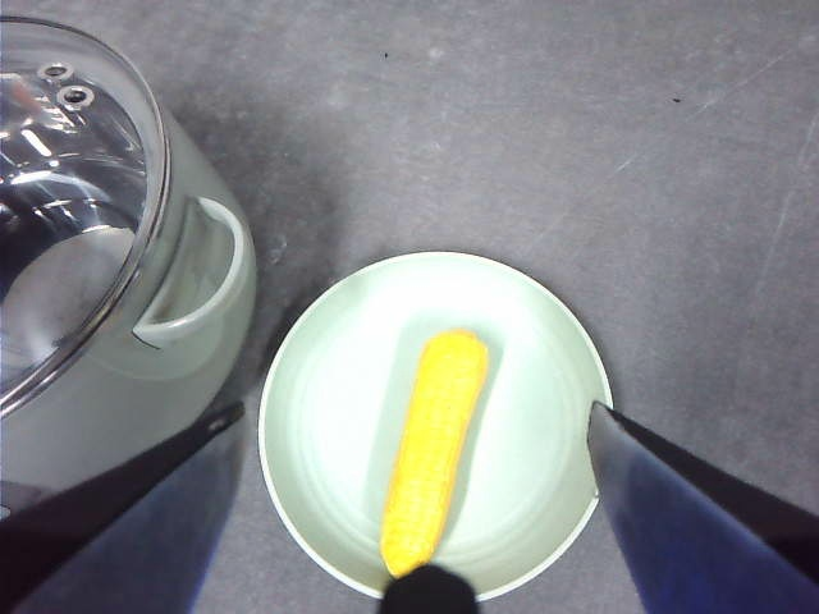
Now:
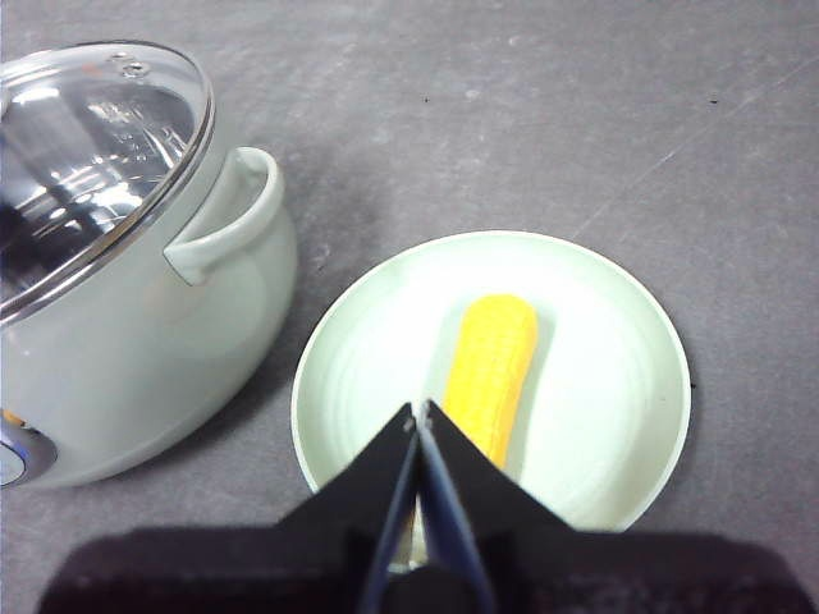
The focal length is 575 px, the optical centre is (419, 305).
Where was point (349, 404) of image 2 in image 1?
[312, 422]
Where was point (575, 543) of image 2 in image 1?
on the gripper
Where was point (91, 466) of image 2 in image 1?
hidden
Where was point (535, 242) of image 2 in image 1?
[491, 268]
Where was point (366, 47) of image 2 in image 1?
out of view
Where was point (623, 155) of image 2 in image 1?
[583, 157]
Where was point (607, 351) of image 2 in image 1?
[547, 383]
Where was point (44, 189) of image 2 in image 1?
out of view
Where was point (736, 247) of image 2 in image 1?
[672, 278]
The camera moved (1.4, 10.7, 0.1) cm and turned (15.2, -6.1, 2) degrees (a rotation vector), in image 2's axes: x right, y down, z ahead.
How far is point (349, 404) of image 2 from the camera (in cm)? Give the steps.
Match in image 1: (312, 422)
Lens distortion: small
With the camera's turn undone = (312, 422) rotated by (-15.2, 6.1, -2) degrees = (375, 594)
Parallax in y = 594 - 404 = 190 px
Pixels from centre = 594 - 305 = 289 px
Depth = (focal length · move down - pixels from centre · move ahead) / parallax = (575 · 10.7 - 289 · 0.1) / 190 = (6152.5 - 28.9) / 190 = 6123.6 / 190 = 32.2 cm
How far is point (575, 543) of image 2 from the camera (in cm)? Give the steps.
Match in image 1: it moves with the camera, so can't triangulate
Depth by eye ≈ 5.7 cm
